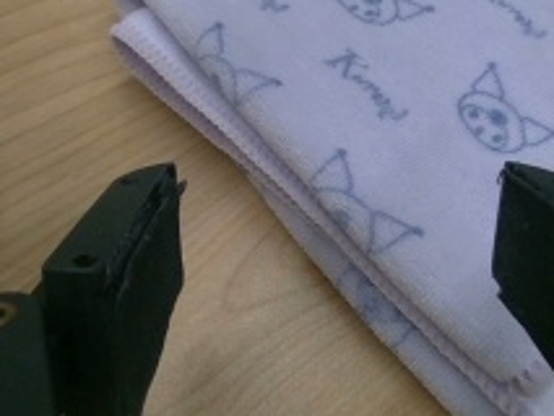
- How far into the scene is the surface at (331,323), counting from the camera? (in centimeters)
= 15.2
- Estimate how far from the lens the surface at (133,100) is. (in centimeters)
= 18.1
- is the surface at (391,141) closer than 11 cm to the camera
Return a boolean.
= False
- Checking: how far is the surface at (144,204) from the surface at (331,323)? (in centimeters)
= 8.1
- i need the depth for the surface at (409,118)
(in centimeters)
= 14.9
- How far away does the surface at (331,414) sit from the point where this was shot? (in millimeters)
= 142
